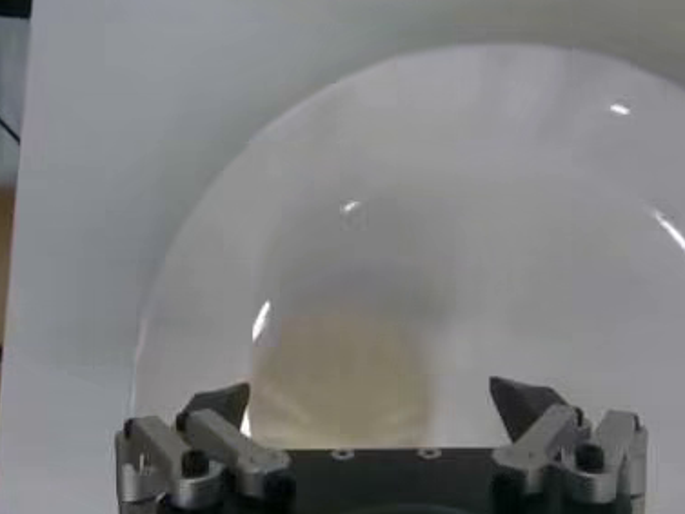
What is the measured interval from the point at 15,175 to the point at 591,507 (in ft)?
2.75

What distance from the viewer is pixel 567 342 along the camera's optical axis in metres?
0.27

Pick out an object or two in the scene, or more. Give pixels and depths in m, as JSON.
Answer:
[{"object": "bun", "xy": [349, 365], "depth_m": 0.269}]

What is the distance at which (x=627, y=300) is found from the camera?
26.5 centimetres

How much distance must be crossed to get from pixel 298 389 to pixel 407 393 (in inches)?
1.93

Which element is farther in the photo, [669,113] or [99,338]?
[99,338]

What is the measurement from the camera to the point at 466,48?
245 mm

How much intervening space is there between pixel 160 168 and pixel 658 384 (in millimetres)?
244

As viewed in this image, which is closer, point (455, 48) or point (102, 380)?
point (455, 48)

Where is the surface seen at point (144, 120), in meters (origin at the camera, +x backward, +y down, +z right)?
(-0.271, -0.062, -0.090)

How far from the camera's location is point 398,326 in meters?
0.27

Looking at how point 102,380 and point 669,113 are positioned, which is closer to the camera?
point 669,113

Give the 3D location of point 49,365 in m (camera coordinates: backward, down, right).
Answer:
(-0.274, 0.050, -0.134)

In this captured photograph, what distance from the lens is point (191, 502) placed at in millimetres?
142

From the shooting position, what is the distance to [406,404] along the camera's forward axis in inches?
10.61

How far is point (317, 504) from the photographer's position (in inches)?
5.63

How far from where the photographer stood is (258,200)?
0.26 m

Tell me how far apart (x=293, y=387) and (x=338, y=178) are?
9.5 centimetres
